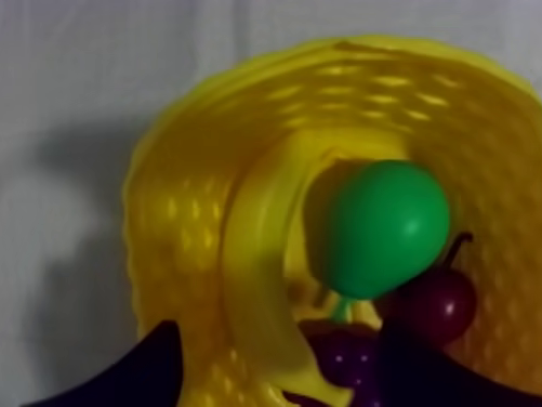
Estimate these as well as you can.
In this photo, of the basket at column 491, row 130 and the pear at column 384, row 227, the more distant one is the pear.
Ranking the banana at column 254, row 271 and point column 515, row 355 by depth, the farther comes out as the banana at column 254, row 271.
Point column 409, row 166 lies at roughly 0.231 meters from the camera.
Point column 211, row 157 and the pear at column 384, row 227 are 0.099 meters apart.
The estimated depth of the small red fruit at column 441, row 305 from the camera is 0.221 meters.
Point column 360, row 63 lies at roughly 0.177 meters from the camera.
Taking depth into account, the basket at column 491, row 130 and the small red fruit at column 441, row 305 are 0.103 meters apart.
